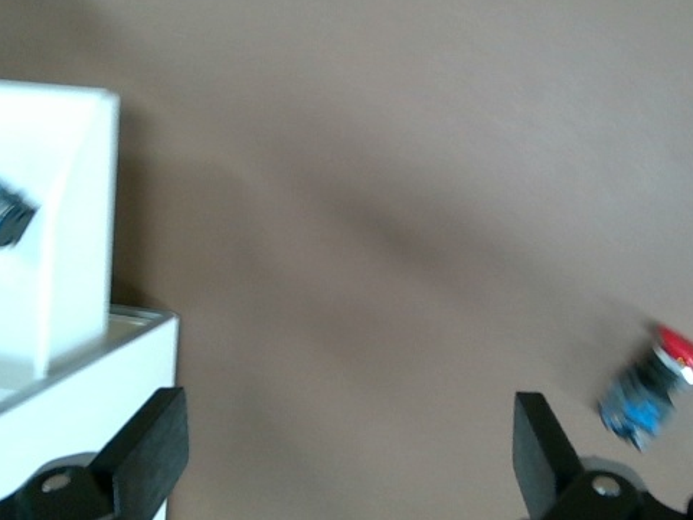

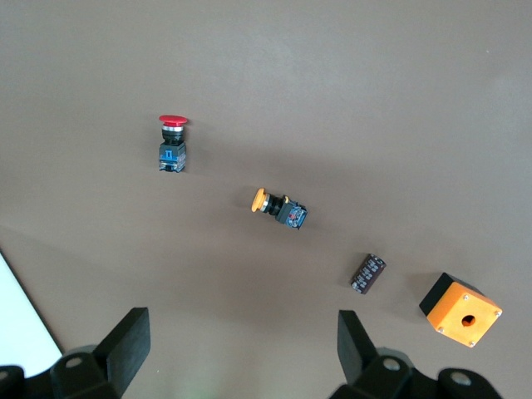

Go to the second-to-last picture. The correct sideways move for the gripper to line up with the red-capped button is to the right.
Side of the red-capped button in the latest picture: left.
